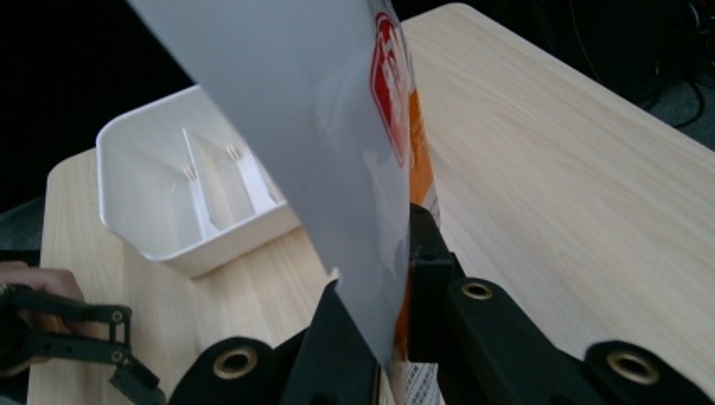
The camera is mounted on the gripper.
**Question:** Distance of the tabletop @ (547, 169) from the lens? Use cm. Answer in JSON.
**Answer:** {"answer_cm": 33.9}

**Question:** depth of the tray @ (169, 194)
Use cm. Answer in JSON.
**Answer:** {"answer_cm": 37.8}

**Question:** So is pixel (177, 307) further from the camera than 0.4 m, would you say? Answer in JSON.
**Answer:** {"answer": false}

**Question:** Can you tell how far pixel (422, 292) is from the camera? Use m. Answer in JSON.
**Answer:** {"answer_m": 0.075}

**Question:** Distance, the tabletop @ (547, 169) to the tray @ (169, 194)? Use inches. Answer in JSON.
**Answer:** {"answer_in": 14.7}

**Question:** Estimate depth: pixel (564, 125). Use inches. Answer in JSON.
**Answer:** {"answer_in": 14.5}

